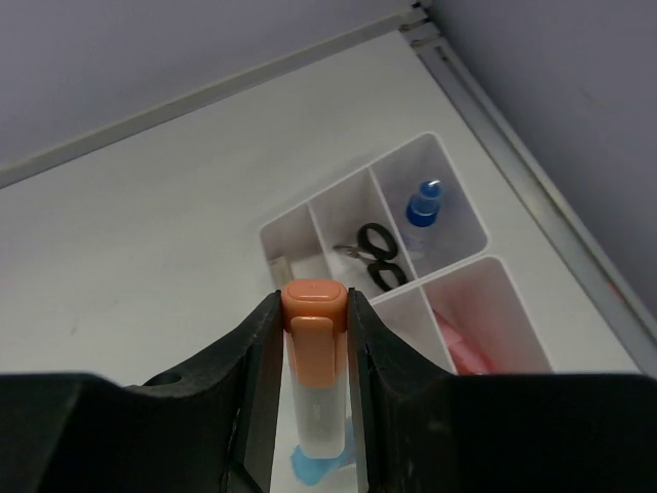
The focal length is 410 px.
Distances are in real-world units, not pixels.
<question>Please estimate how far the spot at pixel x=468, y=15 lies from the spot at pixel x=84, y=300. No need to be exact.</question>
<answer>Roughly 518 millimetres.</answer>
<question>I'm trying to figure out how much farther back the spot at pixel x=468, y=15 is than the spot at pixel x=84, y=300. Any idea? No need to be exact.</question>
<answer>Close to 79 millimetres.</answer>
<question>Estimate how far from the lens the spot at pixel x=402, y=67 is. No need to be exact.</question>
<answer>Roughly 474 millimetres.</answer>
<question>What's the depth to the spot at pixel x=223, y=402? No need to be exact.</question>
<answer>I'd estimate 63 millimetres.</answer>
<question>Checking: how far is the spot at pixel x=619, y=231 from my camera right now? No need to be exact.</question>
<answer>It's 389 millimetres away.</answer>
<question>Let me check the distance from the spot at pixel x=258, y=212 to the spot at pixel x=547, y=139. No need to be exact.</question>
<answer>approx 317 millimetres</answer>
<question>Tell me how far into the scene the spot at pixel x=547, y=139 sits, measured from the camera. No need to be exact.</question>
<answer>431 millimetres.</answer>
